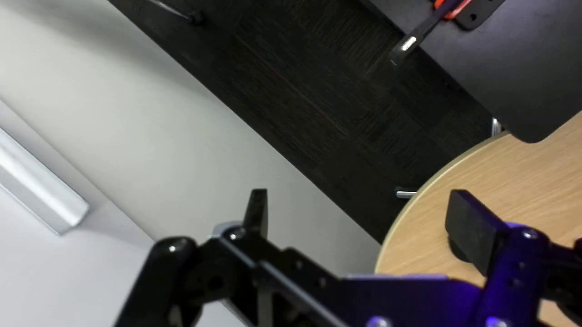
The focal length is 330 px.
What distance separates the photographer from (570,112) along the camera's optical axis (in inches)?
15.34

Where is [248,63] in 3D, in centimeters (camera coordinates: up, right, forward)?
(40.5, -18.1, 132.8)

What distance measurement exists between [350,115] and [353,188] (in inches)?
11.59

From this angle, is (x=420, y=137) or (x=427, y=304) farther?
(x=420, y=137)

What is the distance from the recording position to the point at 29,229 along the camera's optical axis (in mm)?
466

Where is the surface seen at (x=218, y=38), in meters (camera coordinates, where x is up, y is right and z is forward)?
(0.503, -0.301, 1.330)

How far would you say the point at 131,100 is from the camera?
0.90m

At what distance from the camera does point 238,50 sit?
1.32 meters

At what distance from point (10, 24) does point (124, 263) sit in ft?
2.22

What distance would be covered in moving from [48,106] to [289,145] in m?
0.85

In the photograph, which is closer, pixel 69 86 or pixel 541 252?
pixel 541 252

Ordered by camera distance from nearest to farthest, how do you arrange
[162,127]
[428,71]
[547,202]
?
[547,202] < [162,127] < [428,71]

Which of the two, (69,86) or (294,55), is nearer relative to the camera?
(69,86)

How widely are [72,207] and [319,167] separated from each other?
97.7 centimetres

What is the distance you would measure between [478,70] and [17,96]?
785mm

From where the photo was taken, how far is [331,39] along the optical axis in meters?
1.23

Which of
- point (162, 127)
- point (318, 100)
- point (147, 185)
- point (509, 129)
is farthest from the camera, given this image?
point (318, 100)

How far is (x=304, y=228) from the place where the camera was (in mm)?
1014

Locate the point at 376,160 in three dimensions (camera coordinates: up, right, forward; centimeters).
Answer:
(1.9, 32.4, 130.4)

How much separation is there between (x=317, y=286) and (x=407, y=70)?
1.24 meters

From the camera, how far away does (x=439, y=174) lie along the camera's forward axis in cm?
57.2

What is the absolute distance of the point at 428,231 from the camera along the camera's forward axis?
585 millimetres

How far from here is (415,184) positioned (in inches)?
50.74
